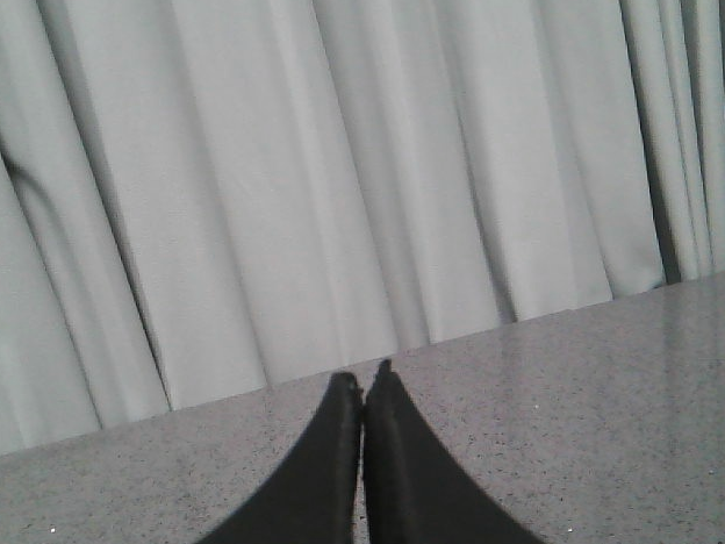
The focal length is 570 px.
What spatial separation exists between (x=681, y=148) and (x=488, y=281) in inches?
12.19

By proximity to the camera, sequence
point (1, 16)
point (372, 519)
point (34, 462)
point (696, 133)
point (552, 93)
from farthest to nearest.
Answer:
point (696, 133)
point (552, 93)
point (34, 462)
point (1, 16)
point (372, 519)

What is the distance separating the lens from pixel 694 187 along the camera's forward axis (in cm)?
74.8

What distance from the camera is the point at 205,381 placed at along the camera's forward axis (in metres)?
0.62

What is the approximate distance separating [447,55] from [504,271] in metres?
0.27

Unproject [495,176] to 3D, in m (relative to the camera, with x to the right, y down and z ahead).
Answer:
(0.158, -0.114, 0.676)

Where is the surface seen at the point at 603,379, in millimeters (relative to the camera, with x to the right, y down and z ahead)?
(221, 98, 532)

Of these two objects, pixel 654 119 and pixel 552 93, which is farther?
pixel 654 119

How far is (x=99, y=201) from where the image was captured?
56.2cm

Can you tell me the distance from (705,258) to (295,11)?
617 mm

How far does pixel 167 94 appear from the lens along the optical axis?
56.3 centimetres

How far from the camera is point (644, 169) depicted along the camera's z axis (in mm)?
740

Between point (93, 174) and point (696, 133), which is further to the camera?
point (696, 133)

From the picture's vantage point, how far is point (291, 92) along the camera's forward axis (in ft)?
1.89

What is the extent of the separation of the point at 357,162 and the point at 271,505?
59.5 cm

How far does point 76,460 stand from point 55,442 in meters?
0.06

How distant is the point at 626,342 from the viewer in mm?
600

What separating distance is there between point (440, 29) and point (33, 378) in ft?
1.85

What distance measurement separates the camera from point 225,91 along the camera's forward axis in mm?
605

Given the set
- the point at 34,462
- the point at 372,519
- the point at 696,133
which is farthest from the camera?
the point at 696,133

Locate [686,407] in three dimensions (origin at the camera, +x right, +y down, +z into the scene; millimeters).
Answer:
(257, 107, 463)

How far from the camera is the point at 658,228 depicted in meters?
0.78

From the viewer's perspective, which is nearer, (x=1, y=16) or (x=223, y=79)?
(x=1, y=16)
